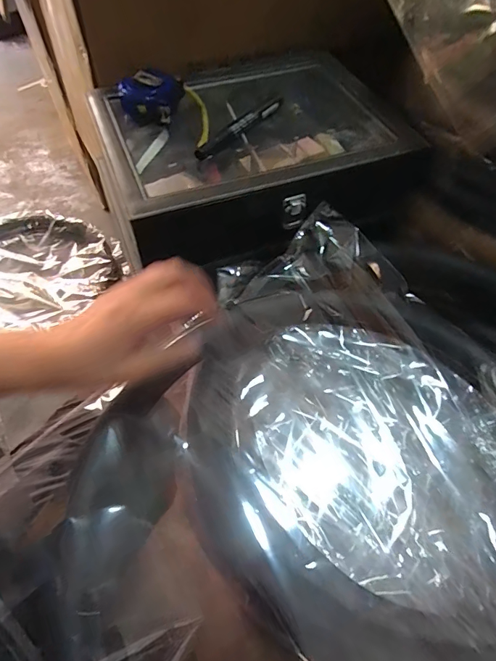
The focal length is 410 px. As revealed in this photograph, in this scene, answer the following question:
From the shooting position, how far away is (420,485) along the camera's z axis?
0.372m

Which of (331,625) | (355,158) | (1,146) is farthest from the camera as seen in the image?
(1,146)

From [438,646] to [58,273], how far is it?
97.8 centimetres

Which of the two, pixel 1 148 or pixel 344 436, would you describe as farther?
pixel 1 148

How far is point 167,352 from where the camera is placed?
30.7cm

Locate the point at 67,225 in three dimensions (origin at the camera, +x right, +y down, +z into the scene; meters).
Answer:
(-0.448, -0.259, 1.027)

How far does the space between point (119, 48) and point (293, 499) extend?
2.083ft

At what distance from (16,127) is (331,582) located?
5.071 ft

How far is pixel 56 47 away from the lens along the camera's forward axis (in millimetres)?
719

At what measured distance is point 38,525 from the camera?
0.323 meters

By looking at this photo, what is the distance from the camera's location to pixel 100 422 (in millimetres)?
330

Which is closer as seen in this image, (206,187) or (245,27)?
(206,187)

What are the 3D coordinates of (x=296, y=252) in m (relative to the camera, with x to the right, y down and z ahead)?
(0.053, -0.084, 0.446)

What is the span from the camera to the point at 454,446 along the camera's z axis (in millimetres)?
373

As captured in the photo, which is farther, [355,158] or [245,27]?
[245,27]

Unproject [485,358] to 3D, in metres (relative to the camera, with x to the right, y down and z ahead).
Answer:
(0.222, 0.026, 0.389)

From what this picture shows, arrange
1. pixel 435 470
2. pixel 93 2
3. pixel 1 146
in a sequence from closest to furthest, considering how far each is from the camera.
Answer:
pixel 435 470 < pixel 93 2 < pixel 1 146

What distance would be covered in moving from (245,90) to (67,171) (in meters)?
0.843

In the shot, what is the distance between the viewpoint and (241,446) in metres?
0.395

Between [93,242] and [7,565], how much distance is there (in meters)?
0.824

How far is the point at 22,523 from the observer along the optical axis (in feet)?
1.053

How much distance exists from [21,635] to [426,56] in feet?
2.071

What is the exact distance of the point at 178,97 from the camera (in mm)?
485
